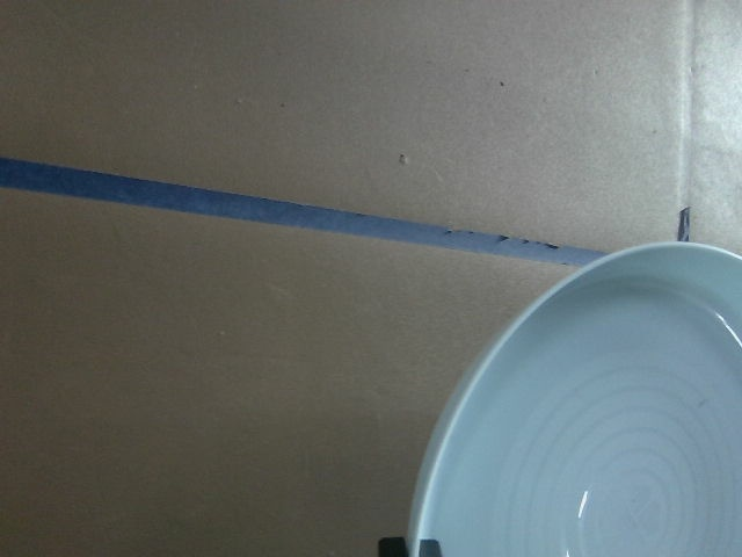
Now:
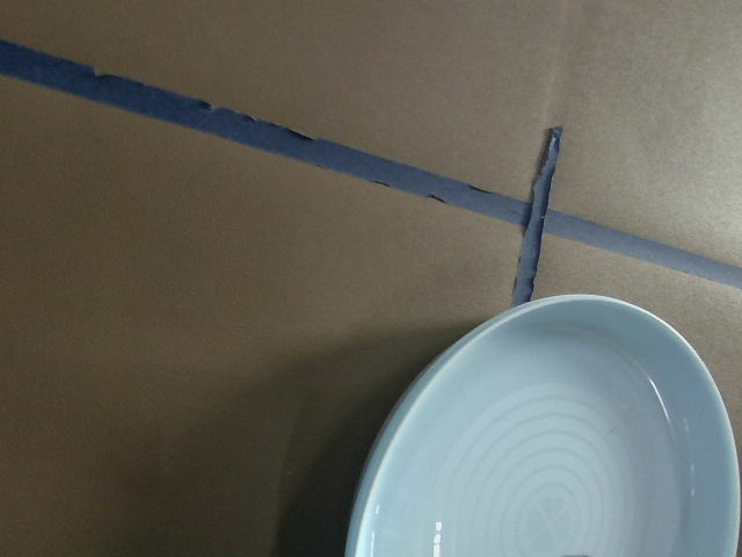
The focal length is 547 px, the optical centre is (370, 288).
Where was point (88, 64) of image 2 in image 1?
[460, 227]
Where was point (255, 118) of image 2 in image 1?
[543, 241]
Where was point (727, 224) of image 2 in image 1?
out of view
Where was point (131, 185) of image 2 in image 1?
[489, 297]
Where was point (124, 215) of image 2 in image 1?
[487, 317]
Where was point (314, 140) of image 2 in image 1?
[573, 248]
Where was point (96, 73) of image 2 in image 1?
[465, 232]
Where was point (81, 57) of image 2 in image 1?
[457, 224]
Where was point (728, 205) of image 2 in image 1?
out of view
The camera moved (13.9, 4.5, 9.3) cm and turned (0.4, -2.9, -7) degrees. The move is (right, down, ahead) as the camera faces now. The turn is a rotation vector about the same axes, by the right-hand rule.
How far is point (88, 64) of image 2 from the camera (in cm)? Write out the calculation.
Match in image 1: (460, 227)
Lens distortion: small
Corrected for the turn = (460, 227) rotated by (-0.4, 2.9, 7) degrees = (495, 243)
Disparity in x = 495 - 88 = 407 px
Pixels from centre = 495 - 370 = 125 px
Depth = (focal length * move right - pixels from centre * move ahead) / disparity = (547 * 13.9 - 125 * 9.3) / 407 = (7603.3 - 1162.5) / 407 = 6440.8 / 407 = 15.8 cm
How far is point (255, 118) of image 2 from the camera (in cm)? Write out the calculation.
Match in image 1: (543, 241)
Lens distortion: small
Corrected for the turn = (543, 241) rotated by (-0.4, 2.9, 7) degrees = (578, 268)
Disparity in x = 578 - 255 = 323 px
Pixels from centre = 578 - 370 = 208 px
Depth = (focal length * move right - pixels from centre * move ahead) / disparity = (547 * 13.9 - 208 * 9.3) / 323 = (7603.3 - 1934.4) / 323 = 5668.9 / 323 = 17.6 cm
